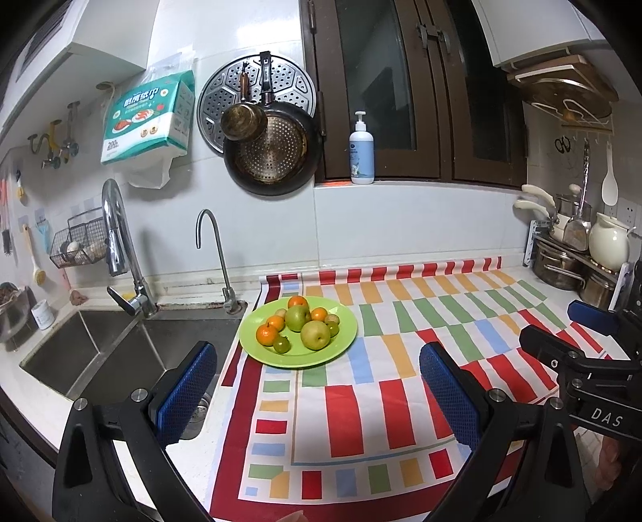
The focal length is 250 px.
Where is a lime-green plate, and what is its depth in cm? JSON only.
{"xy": [299, 355], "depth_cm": 38.5}
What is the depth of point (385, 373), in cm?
34.7
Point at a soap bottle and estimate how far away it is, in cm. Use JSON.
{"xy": [362, 142], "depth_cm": 52.2}
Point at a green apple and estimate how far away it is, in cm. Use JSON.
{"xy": [315, 332], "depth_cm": 39.0}
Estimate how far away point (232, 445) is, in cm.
24.2
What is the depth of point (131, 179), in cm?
47.4
